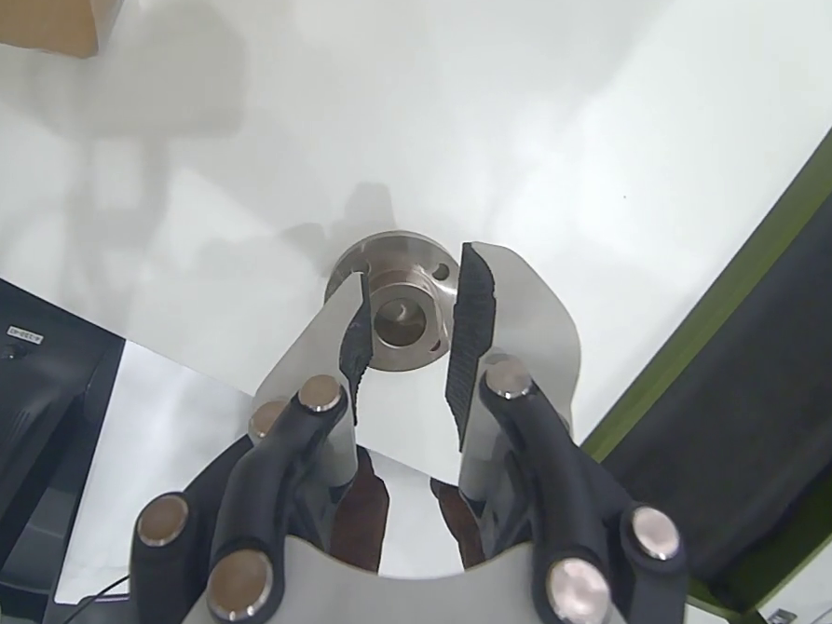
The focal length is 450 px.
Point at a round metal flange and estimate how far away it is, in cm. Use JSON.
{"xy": [409, 270], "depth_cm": 16.7}
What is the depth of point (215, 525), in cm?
6.9
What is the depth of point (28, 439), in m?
0.514
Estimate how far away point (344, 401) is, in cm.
8.3
